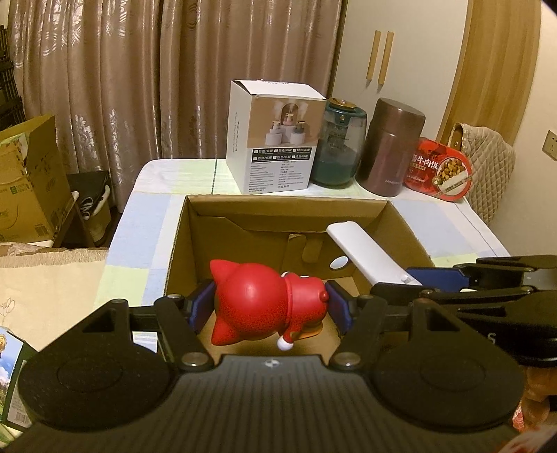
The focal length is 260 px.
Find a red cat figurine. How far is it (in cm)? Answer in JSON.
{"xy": [260, 302], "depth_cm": 12.4}
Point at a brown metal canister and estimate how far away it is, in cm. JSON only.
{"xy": [397, 124], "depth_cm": 44.2}
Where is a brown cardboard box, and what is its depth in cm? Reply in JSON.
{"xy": [281, 233], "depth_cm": 26.5}
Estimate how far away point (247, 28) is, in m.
0.99
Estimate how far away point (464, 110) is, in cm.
55.5
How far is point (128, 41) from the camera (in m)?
0.89
